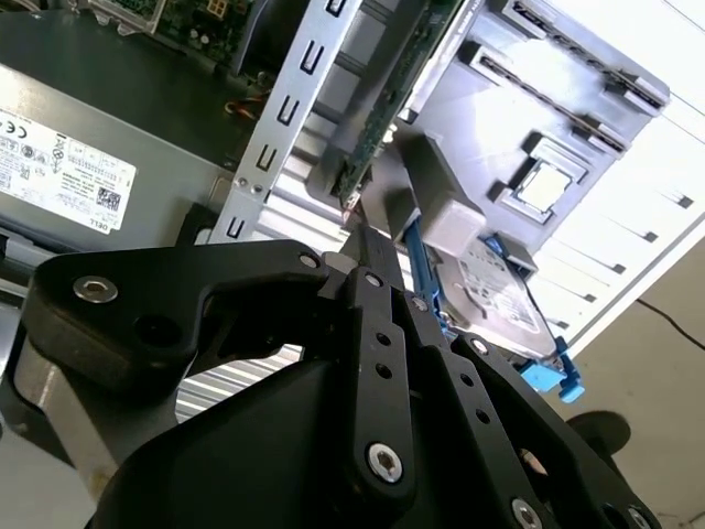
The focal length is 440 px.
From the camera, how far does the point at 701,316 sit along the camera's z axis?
4.878ft

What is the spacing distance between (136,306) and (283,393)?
29 mm

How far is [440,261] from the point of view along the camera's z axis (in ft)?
1.014

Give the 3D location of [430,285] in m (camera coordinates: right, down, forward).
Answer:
(0.050, 0.014, 0.277)

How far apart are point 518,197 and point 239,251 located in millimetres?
312

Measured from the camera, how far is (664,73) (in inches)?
12.85

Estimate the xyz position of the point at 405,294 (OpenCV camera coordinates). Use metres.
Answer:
(0.016, 0.009, 0.125)

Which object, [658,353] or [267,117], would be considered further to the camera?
[658,353]

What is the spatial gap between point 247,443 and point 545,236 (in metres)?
0.385

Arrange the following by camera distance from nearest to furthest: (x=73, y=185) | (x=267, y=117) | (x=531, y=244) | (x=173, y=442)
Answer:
(x=173, y=442), (x=267, y=117), (x=73, y=185), (x=531, y=244)

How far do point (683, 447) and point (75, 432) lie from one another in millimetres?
2506

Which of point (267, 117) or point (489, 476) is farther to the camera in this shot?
point (267, 117)

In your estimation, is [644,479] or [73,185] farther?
[644,479]

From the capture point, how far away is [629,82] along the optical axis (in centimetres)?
30.4

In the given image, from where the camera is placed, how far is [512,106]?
33.2cm

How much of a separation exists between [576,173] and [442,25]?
0.602 ft

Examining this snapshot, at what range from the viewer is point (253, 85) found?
0.320 meters

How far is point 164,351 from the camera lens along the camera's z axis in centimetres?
6.7

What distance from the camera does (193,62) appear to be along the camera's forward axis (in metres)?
0.308

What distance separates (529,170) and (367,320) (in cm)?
30.5

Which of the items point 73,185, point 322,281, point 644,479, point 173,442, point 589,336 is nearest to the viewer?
point 173,442

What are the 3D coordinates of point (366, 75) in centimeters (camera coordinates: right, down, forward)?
(1.1, -14.0, 32.3)

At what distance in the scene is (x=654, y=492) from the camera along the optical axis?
6.847 ft
